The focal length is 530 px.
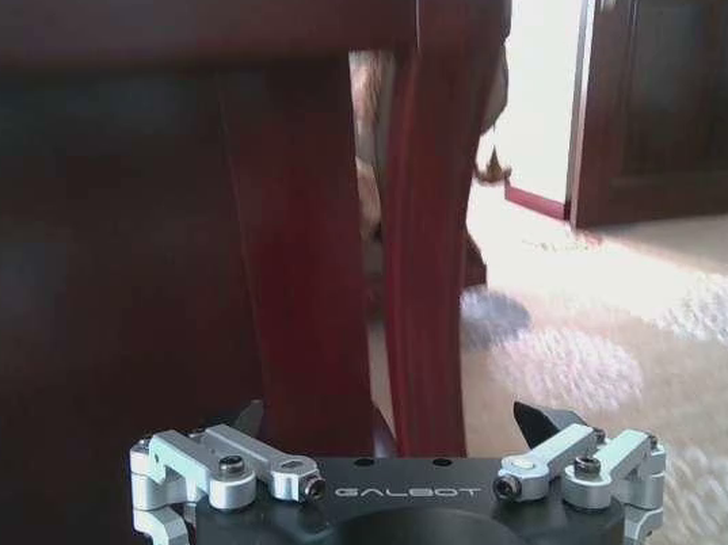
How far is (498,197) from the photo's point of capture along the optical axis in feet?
8.350

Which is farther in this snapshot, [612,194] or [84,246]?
[612,194]

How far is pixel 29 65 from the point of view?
28.2 centimetres

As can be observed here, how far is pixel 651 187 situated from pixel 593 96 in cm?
42.2

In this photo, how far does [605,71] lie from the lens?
5.931 ft

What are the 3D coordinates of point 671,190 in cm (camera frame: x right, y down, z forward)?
(115.0, -30.7, 197.7)

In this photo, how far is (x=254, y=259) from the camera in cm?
78.2

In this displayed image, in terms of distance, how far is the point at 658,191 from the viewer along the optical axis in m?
1.974

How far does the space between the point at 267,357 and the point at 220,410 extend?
0.363 ft

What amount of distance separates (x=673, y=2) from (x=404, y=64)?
6.136ft

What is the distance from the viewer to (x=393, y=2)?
1.040ft

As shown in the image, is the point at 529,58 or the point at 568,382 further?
the point at 529,58

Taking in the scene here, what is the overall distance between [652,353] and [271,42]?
1162 millimetres

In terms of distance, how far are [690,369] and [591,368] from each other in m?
0.202

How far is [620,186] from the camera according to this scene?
76.80 inches

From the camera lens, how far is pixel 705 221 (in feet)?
6.485

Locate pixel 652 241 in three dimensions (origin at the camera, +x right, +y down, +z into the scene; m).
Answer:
(0.993, -0.105, 1.817)

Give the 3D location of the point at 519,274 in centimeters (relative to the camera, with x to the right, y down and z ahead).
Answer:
(48.4, 0.6, 165.0)

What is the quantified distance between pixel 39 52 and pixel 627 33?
1945 mm

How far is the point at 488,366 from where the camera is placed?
116.7cm

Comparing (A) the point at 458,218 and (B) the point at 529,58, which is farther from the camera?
(B) the point at 529,58

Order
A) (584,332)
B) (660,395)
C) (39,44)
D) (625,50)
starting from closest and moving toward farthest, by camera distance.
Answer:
1. (39,44)
2. (660,395)
3. (584,332)
4. (625,50)

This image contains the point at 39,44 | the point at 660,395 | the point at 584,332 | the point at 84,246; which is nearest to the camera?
the point at 39,44
